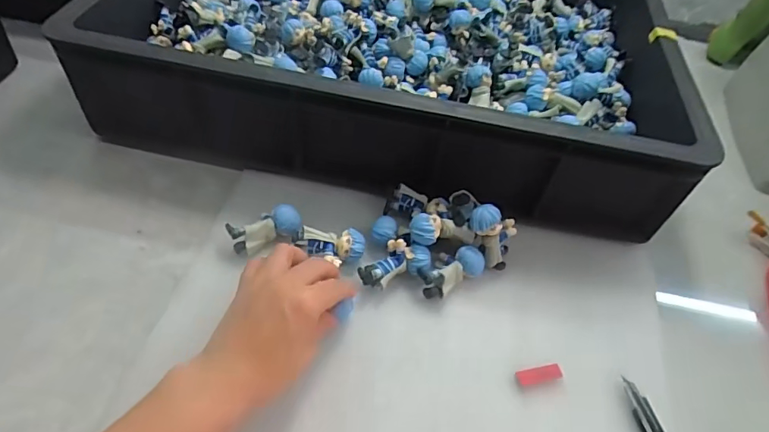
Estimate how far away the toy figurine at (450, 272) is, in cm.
42.2
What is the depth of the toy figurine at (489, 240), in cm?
42.7
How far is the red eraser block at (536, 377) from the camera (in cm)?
37.8
